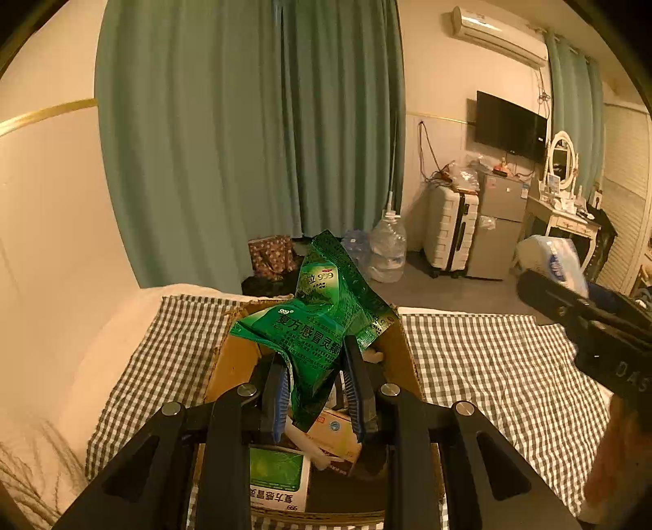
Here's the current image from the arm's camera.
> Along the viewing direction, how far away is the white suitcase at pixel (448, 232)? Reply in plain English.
Looks like 147.4 centimeters.
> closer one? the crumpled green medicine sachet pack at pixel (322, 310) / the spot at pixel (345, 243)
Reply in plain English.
That would be the crumpled green medicine sachet pack at pixel (322, 310).
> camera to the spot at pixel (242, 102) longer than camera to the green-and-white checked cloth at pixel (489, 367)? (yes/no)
Yes.
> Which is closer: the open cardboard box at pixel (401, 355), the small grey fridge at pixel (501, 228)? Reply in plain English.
The open cardboard box is in front.
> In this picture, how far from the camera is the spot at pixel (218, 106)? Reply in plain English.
About 88.3 centimeters from the camera.
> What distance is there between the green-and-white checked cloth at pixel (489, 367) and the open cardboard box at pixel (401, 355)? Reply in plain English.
Looks like 25.9 centimeters.
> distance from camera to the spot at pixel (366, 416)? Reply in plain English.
6.5 centimeters or so.
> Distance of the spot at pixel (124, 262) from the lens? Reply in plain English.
Its depth is about 51.5 centimeters.
